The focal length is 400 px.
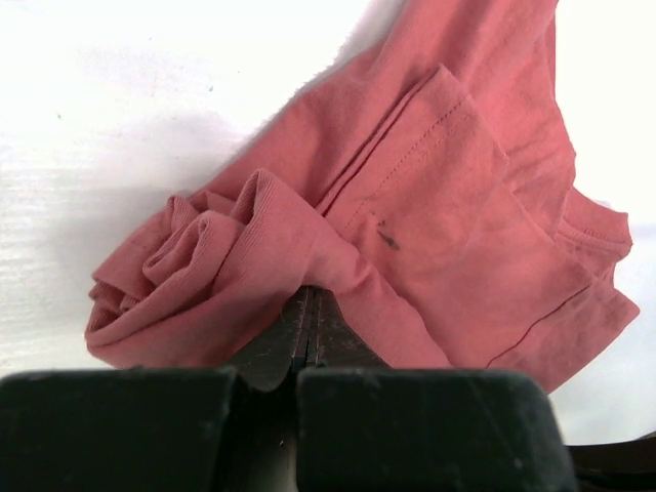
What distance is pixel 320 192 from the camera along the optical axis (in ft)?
0.494

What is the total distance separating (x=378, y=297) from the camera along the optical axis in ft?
0.539

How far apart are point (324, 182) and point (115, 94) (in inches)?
2.86

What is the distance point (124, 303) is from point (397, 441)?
0.126 meters

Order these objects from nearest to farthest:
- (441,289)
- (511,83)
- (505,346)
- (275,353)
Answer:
(275,353) < (511,83) < (441,289) < (505,346)

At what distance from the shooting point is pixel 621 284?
0.288 m

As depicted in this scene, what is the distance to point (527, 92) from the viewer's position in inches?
6.64

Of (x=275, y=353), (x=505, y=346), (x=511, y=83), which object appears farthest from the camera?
(x=505, y=346)

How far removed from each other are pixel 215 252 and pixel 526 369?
0.215 m

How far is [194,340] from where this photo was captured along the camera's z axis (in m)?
0.126

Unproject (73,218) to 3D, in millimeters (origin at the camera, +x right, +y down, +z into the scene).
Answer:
(-83, -11, 128)

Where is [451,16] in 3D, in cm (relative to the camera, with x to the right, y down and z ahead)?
(4.3, -8.3, 14.1)

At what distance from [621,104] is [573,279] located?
0.099 meters

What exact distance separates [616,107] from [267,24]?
0.195 m

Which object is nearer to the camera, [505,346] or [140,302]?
[140,302]

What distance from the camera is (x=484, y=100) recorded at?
15.7cm

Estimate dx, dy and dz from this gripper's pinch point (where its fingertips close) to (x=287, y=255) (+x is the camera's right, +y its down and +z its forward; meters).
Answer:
(-0.008, -0.015, -0.020)

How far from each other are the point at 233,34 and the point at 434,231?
10.4 cm

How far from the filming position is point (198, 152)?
0.448ft

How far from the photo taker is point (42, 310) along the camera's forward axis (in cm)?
13.5

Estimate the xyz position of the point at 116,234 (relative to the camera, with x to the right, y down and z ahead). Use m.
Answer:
(-0.073, -0.006, 0.136)

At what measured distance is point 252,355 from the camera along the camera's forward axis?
0.085m

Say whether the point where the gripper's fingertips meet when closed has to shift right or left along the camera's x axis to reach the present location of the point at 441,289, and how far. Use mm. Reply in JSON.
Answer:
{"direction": "right", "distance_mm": 60}

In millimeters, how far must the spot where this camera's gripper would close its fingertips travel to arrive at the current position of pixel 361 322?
22

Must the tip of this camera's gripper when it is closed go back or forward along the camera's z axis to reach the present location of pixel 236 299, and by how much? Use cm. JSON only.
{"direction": "back", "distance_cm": 2.4}

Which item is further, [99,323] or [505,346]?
[505,346]

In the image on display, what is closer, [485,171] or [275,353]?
[275,353]
